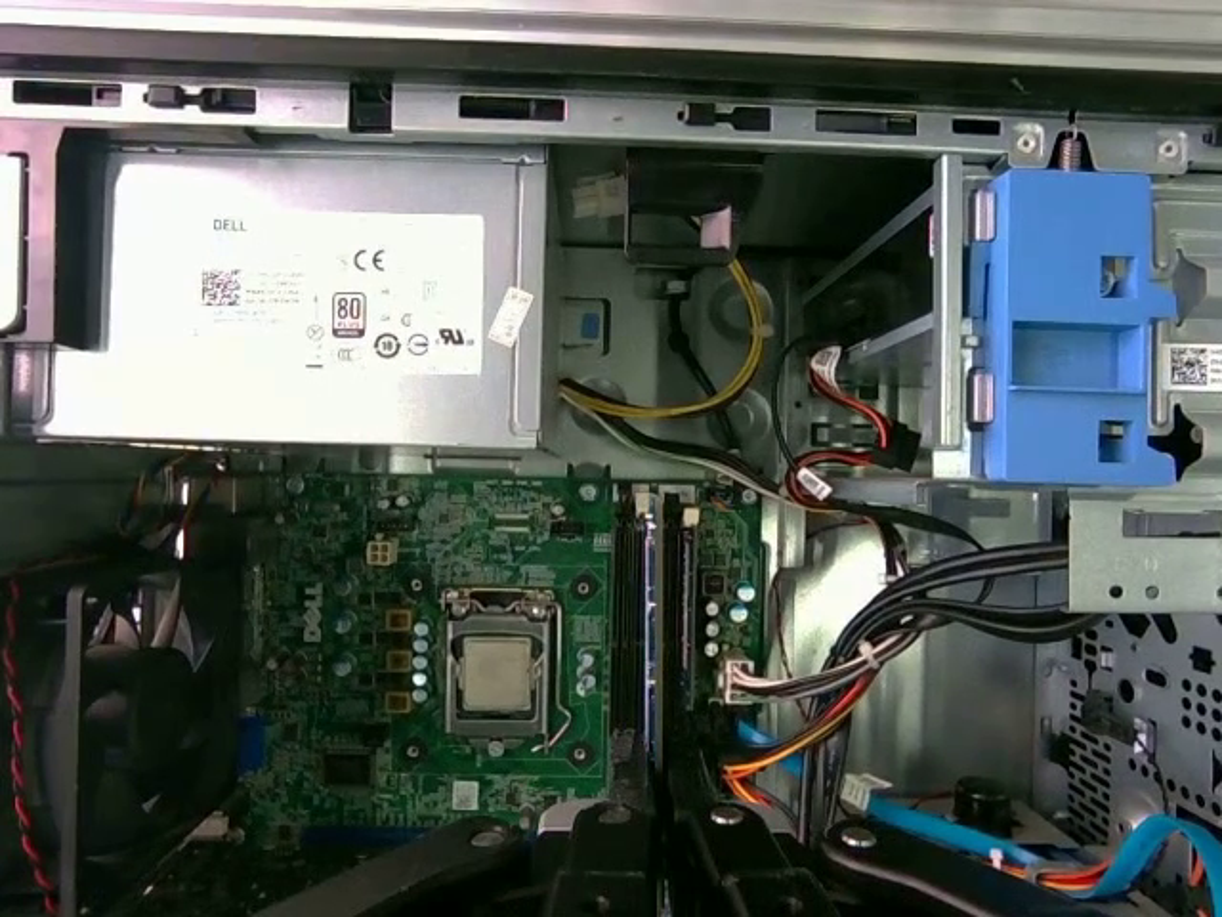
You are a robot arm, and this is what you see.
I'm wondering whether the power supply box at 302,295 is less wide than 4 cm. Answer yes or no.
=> no
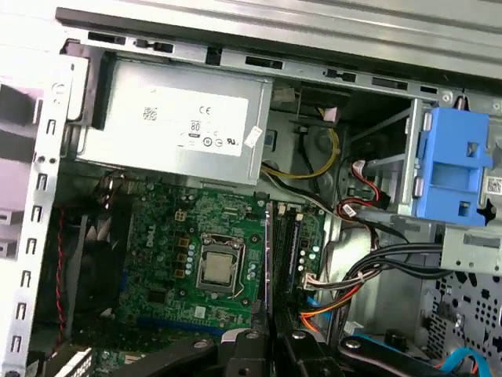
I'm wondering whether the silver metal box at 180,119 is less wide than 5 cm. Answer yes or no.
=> no
